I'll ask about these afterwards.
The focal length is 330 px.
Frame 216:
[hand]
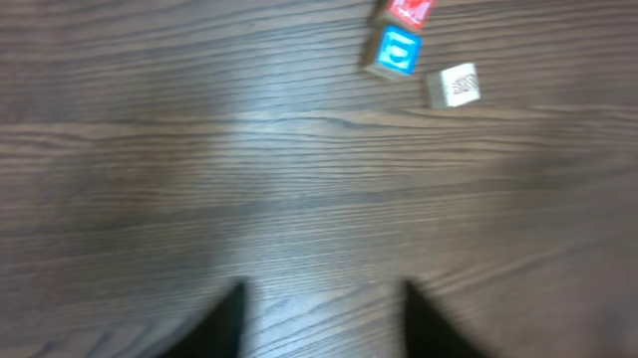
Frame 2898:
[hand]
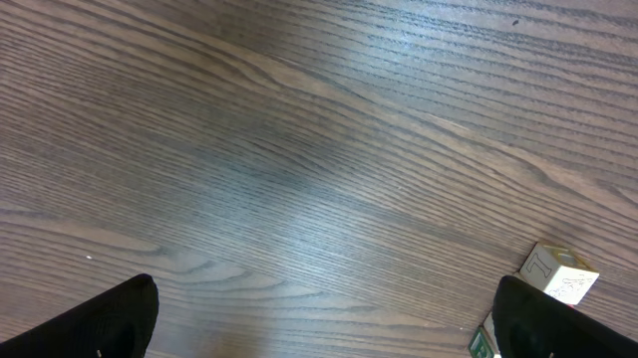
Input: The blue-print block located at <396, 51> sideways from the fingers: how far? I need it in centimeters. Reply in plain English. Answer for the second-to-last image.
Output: The arm's lateral step to align the jaws with the blue-print block located at <396, 51> is 5.9 cm right.
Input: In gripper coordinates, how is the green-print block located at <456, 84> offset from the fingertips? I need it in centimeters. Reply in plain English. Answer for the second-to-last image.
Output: The fingertips will meet the green-print block located at <456, 84> after a gripper-frame move of 11.3 cm right, 2.6 cm up and 20.3 cm forward.
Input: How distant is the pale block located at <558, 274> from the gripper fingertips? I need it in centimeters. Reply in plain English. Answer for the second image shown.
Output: The gap between the jaw tips and the pale block located at <558, 274> is about 21.6 cm.
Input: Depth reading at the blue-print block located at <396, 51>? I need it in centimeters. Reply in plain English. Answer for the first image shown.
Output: From where the picture was taken, the blue-print block located at <396, 51> is about 24.7 cm away.
